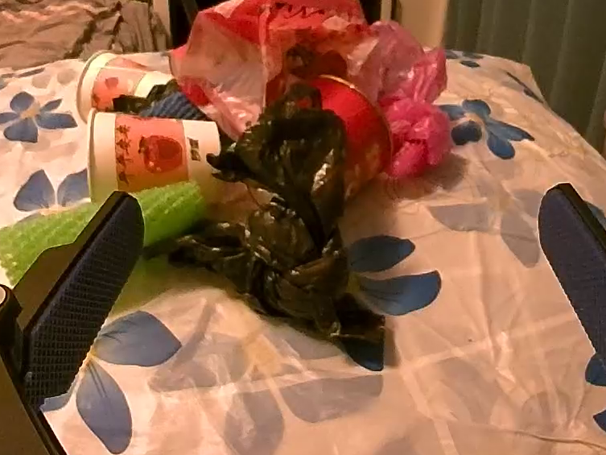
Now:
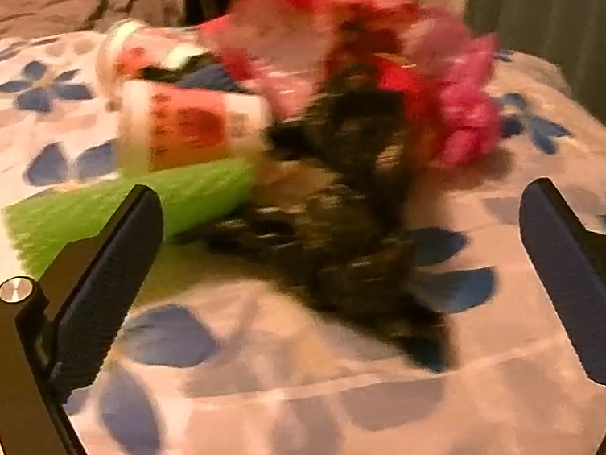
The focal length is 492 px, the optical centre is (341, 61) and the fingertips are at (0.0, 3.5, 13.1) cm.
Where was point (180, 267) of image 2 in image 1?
[147, 279]
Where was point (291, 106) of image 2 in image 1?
[244, 129]
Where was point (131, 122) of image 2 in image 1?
[96, 153]
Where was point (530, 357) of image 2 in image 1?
[469, 356]
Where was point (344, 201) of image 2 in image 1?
[278, 218]
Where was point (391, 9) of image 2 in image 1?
[340, 30]
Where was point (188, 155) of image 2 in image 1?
[151, 179]
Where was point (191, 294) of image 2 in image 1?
[157, 302]
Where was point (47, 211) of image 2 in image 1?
[30, 233]
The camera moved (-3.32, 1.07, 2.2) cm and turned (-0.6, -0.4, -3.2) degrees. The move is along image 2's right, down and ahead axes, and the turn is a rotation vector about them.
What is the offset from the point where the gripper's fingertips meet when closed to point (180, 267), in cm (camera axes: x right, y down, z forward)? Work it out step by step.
In image 1: (147, 279)
Lens distortion: too large to triangulate
Depth ~ 22.7 cm
Right of the camera ~ -8.3 cm
Down from the camera ~ 10.6 cm
Offset = (right, down, depth) - fingertips = (-8.3, 10.6, 22.7) - (0.0, 3.5, 13.1) = (-8.3, 7.1, 9.6) cm
Would the fingertips close on that exact spot? no
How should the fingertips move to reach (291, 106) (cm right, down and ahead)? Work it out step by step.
In image 1: (244, 129)
Lens distortion: small
With the camera's turn undone = (244, 129) rotated by (0.6, 0.4, 3.2) degrees = (244, 118)
Disparity in x = 244 - 291 = -47 px
Pixels from centre = 244 - 341 = -97 px
Depth = (focal length * move right - pixels from centre * move ahead) / disparity = (492 * (-3.32) - (-97) * 2.2) / (-47) = (-1633.44 - (-213.4)) / (-47) = -1420.04 / (-47) = 30.2 cm
Right of the camera = (x - centre x) * depth / focal length = (291 - 341) * 30.2 / 492 = -3.1 cm
Down from the camera = (y - centre y) * depth / focal length = (106 - 61) * 30.2 / 492 = 2.8 cm
Offset = (right, down, depth) - fingertips = (-3.1, 2.8, 30.2) - (0.0, 3.5, 13.1) = (-3.1, -0.7, 17.1) cm
Would the fingertips close on that exact spot? no
